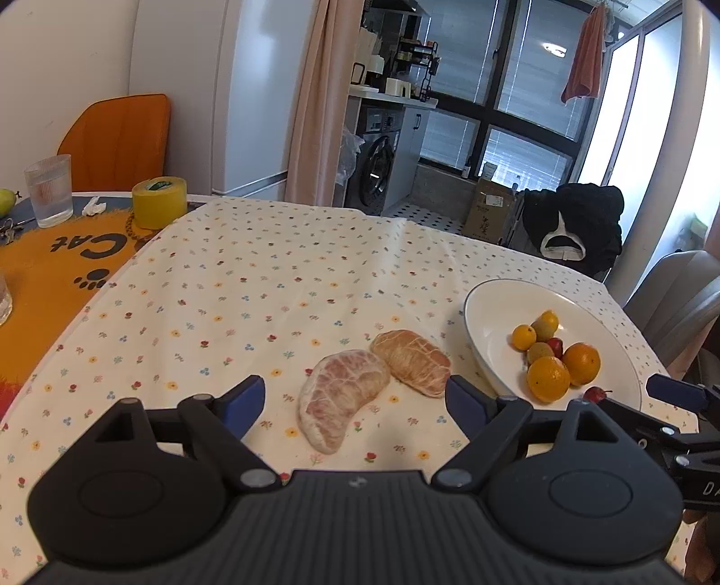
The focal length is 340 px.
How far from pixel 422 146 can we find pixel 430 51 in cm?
85.5

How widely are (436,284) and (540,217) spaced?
951mm

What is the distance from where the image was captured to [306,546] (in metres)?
0.042

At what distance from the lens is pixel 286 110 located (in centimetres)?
96.8

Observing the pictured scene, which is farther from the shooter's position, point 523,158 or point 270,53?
point 523,158

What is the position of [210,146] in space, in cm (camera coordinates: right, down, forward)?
(-40.9, -43.4, 80.5)

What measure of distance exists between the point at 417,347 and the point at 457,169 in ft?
8.913

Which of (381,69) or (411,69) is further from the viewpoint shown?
(411,69)

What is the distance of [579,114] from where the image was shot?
188.6 centimetres

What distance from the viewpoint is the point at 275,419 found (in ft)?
0.681

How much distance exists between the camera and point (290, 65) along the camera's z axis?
0.869 metres

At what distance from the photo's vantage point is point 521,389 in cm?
25.9

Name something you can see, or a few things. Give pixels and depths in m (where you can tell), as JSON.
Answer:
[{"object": "yellow tape roll", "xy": [160, 203], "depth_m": 0.368}, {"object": "glass", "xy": [49, 190]}, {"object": "flowery cloth", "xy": [270, 288], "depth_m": 0.318}]

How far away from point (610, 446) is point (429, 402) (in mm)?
190

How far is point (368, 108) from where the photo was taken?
144.4 centimetres

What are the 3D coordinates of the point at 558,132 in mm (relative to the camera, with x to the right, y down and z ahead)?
(1604, -1332, 2052)

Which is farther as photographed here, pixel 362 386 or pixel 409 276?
pixel 409 276

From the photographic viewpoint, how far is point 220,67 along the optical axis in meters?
0.675
